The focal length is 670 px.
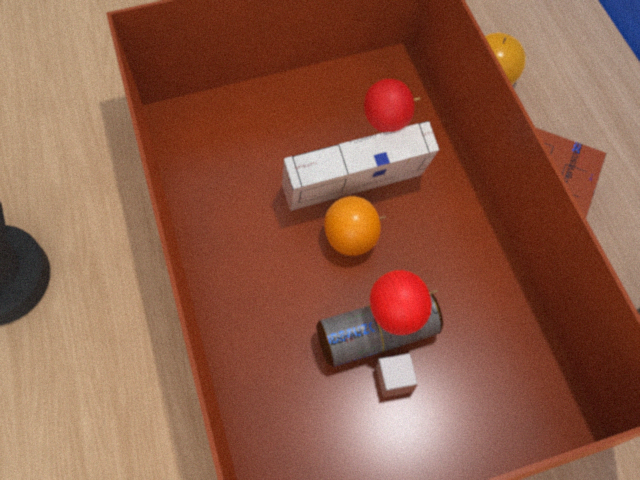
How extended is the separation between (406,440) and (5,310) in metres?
0.466

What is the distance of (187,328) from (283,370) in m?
0.179

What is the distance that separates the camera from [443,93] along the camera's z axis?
911mm

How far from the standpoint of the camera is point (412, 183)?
2.847ft

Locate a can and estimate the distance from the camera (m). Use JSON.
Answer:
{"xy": [367, 334], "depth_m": 0.725}

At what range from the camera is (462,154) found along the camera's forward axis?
0.888m

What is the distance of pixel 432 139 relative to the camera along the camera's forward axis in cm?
78.9

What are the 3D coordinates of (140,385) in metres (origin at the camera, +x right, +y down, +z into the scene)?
(-0.200, 0.162, 0.751)

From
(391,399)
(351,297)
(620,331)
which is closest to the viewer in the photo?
(620,331)

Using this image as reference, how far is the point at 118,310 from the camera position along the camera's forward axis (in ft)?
2.591

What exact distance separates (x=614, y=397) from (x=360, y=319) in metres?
0.271

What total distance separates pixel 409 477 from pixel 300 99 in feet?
1.662

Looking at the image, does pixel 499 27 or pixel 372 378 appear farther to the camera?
pixel 499 27

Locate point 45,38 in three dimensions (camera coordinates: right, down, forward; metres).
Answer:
(-0.395, -0.290, 0.970)

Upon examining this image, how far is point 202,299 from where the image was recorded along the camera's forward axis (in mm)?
794

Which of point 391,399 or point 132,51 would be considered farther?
point 132,51

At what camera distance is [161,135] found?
0.895m

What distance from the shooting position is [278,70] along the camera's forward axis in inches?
37.00
